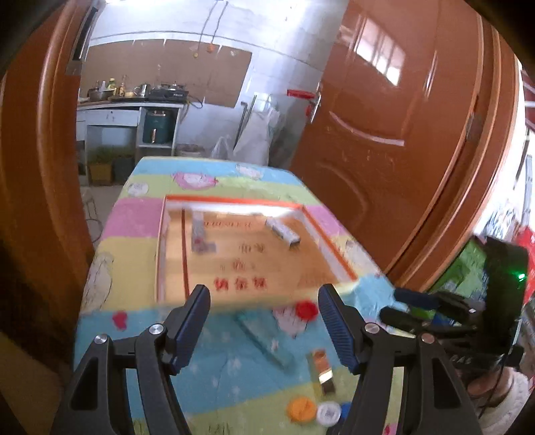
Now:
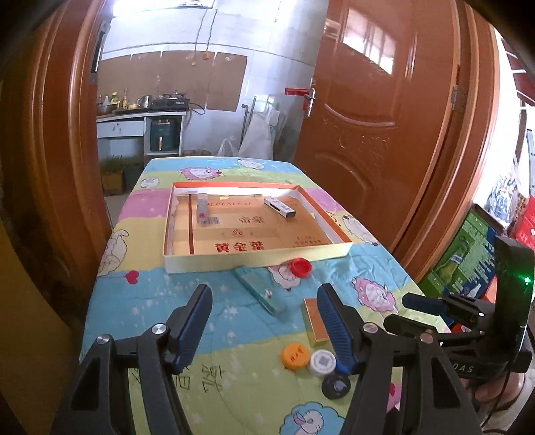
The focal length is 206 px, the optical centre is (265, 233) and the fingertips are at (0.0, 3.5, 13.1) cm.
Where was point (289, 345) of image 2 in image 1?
[296, 400]
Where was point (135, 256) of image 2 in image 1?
[122, 291]
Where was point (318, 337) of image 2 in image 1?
[324, 390]
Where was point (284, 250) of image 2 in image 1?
[289, 289]
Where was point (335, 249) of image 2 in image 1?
[342, 287]
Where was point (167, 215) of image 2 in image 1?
[159, 236]
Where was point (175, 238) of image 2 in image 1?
[167, 268]
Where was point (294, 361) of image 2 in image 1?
[301, 416]
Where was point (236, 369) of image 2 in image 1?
[243, 426]
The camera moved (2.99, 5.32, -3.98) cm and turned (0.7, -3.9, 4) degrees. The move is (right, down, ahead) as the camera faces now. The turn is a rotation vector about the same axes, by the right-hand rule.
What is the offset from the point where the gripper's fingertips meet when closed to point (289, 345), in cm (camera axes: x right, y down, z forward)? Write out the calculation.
Match in image 1: (296, 400)
Lens distortion: too large to triangulate
Depth ≈ 19.2 cm
Right of the camera ≈ 2.5 cm
Down from the camera ≈ 11.8 cm
Offset = (right, down, depth) − fingertips = (2.5, 11.8, 19.2) − (0.0, 3.5, 13.1) = (2.5, 8.3, 6.1) cm
Would the fingertips close on that exact spot? no
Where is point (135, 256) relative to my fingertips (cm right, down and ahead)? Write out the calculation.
Match in image 1: (122, 291)
Lens distortion: too large to triangulate
Depth ≈ 25.3 cm
Right of the camera ≈ -18.8 cm
Down from the camera ≈ 3.2 cm
Offset = (right, down, depth) − fingertips = (-18.8, 3.2, 25.3) − (0.0, 3.5, 13.1) = (-18.8, -0.3, 12.2) cm
Would the fingertips close on that exact spot? no
